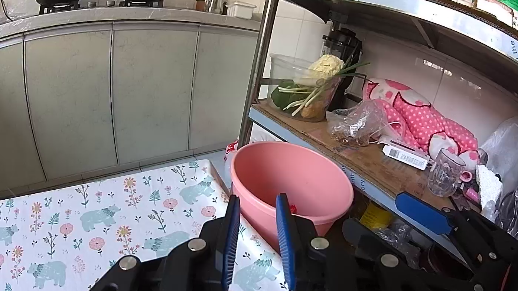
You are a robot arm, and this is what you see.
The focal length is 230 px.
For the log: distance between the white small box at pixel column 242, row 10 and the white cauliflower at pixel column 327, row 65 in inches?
about 25 in

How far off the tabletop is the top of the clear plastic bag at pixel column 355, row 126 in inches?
about 6 in

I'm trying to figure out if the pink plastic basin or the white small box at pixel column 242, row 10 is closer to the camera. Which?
the pink plastic basin

